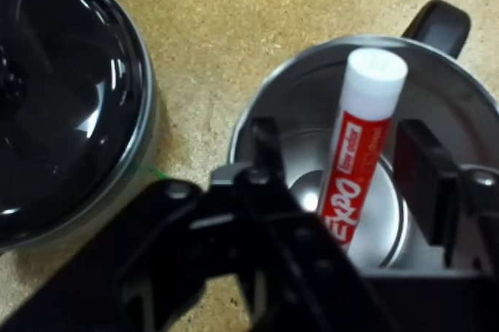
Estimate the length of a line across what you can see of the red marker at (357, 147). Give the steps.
Actual span ≈ 1.7 cm
Opposite edges: (331, 139), (380, 154)
Apparent span = √((380 − 331)² + (154 − 139)²) = 51 px
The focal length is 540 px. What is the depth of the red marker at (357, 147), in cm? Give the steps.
Distance = focal length × actual span ÷ apparent span = 540 × 1.7 ÷ 51 = 18.0 cm
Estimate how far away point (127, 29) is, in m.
0.223
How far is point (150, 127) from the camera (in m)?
0.222
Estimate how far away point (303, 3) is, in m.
0.301
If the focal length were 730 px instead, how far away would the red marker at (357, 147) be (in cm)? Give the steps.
Distance = focal length × actual span ÷ apparent span = 730 × 1.7 ÷ 51 = 24.3 cm
